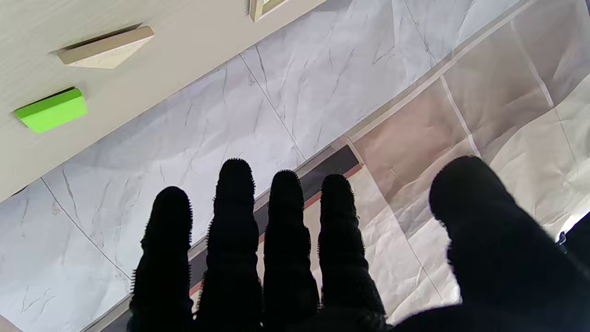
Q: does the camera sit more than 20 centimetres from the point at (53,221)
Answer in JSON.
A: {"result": true}
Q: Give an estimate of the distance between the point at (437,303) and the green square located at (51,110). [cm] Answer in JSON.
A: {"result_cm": 94.6}
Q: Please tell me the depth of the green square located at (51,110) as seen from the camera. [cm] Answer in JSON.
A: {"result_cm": 22.0}
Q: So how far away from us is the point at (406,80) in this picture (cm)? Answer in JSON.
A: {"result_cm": 64.6}
